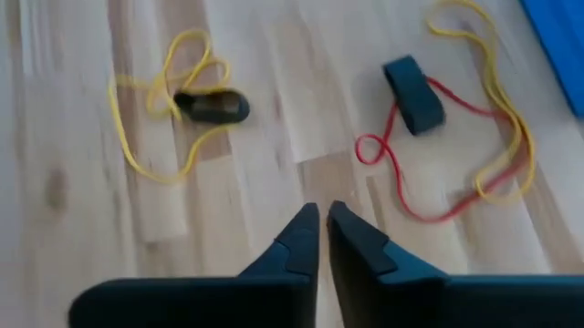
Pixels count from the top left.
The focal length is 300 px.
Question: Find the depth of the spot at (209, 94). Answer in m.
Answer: 0.208 m

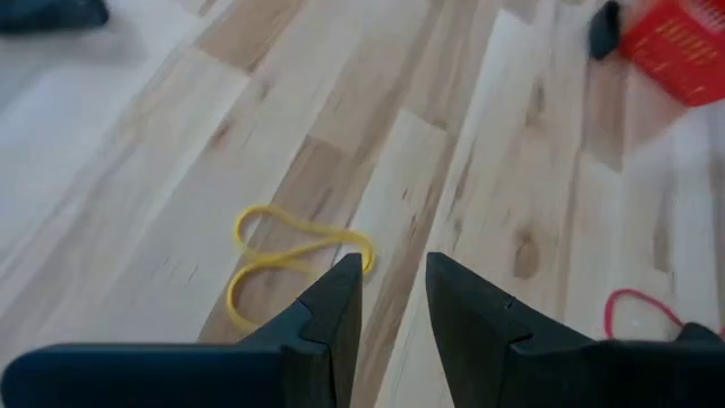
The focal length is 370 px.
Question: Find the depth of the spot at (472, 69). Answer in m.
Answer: 0.268 m

